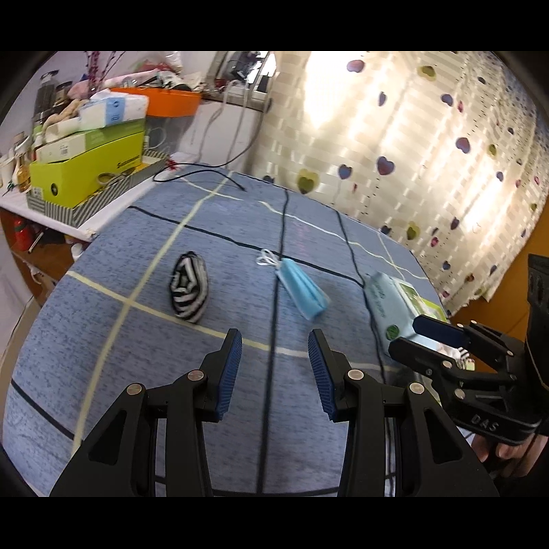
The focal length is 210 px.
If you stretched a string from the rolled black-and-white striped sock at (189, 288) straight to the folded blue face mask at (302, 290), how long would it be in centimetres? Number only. 13
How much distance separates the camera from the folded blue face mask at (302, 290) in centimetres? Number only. 26
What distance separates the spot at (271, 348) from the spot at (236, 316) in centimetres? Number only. 5
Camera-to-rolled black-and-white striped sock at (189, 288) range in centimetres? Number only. 20
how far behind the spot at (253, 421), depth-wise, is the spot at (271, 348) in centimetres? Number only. 6
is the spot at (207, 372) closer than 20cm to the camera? yes
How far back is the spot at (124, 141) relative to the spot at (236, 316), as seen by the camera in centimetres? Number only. 6
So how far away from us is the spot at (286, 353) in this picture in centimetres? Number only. 22
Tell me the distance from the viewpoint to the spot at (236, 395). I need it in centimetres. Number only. 17
